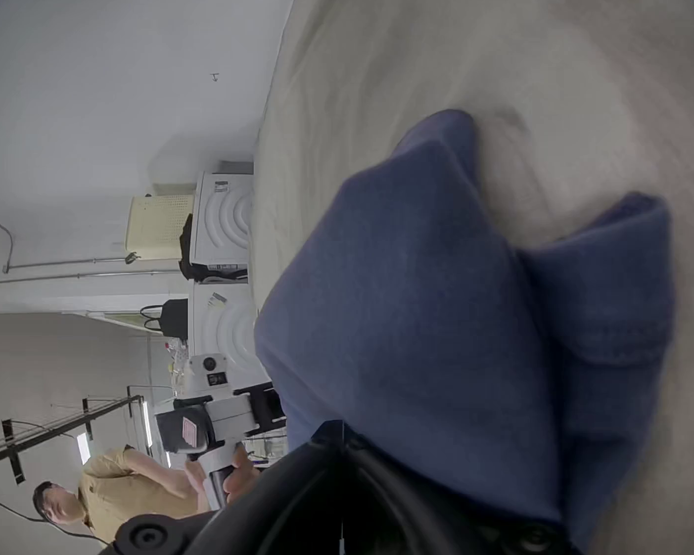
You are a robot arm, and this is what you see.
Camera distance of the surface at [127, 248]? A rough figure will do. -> 138cm
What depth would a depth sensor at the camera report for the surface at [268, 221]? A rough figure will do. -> 58cm
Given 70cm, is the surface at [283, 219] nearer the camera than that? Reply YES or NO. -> YES
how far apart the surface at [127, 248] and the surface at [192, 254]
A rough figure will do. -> 57cm
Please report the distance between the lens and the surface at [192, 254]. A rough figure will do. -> 129cm
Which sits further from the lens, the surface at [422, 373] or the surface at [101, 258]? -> the surface at [101, 258]
